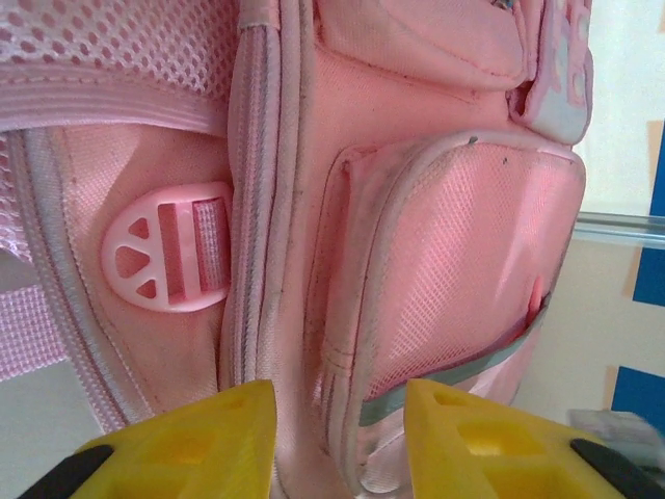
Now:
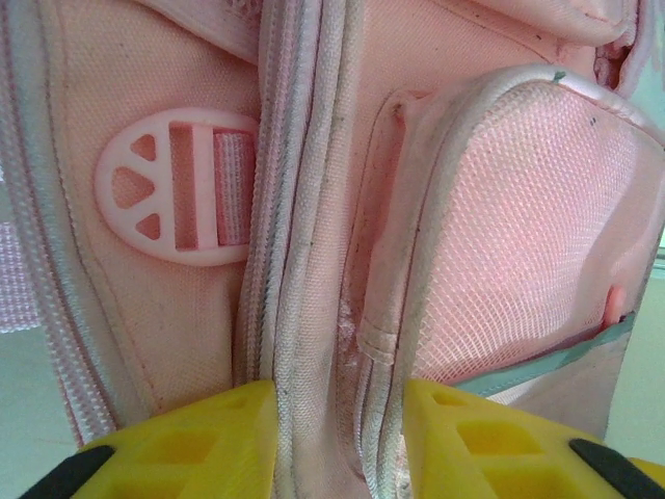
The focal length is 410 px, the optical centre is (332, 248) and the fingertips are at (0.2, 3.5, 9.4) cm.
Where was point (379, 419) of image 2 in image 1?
[342, 417]
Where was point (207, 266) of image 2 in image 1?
[194, 311]
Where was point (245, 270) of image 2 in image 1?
[225, 309]
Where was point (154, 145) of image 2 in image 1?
[146, 225]
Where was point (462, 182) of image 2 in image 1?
[399, 236]
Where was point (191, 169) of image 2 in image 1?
[177, 238]
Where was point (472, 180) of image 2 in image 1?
[407, 233]
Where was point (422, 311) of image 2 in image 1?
[372, 335]
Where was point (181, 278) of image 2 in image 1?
[174, 323]
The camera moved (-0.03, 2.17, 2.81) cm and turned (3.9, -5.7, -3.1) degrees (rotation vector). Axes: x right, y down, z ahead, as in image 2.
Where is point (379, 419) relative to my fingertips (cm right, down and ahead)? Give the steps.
Match in image 1: (342, 417)
Lens distortion: small
With the camera's turn undone = (342, 417) rotated by (-3.9, 5.7, 3.1) degrees = (374, 453)
Shift in y = 453 - 419 = 34 px
Pixels from centre = 453 - 248 = 205 px
Depth = (focal length * move down - pixels from centre * move ahead) / shift = (410 * 2.17 - 205 * 2.81) / 34 = (889.7 - 576.05) / 34 = 313.65 / 34 = 9.2 cm
Right of the camera = (x - centre x) * depth / focal length = (379 - 332) * 9.2 / 410 = 1.1 cm
Down from the camera = (y - centre y) * depth / focal length = (419 - 248) * 9.2 / 410 = 3.8 cm
Offset = (right, down, depth) - fingertips = (1.1, 3.8, 9.2) - (0.2, 3.5, 9.4) = (0.9, 0.3, -0.2) cm
Would closing now pinch that exact spot? yes
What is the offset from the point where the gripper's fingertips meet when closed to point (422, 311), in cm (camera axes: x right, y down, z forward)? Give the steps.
Match in image 1: (372, 335)
Lens distortion: small
With the camera's turn undone = (372, 335) rotated by (-3.9, 5.7, 3.1) degrees = (409, 369)
Shift in y = 369 - 311 = 58 px
Pixels from centre = 369 - 248 = 121 px
Depth = (focal length * move down - pixels from centre * move ahead) / shift = (410 * 2.17 - 121 * 2.81) / 58 = (889.7 - 340.01) / 58 = 549.69 / 58 = 9.5 cm
Right of the camera = (x - centre x) * depth / focal length = (422 - 332) * 9.5 / 410 = 2.1 cm
Down from the camera = (y - centre y) * depth / focal length = (311 - 248) * 9.5 / 410 = 1.5 cm
Offset = (right, down, depth) - fingertips = (2.1, 1.5, 9.5) - (0.2, 3.5, 9.4) = (1.9, -2.0, 0.1) cm
Would closing now pinch that exact spot? maybe
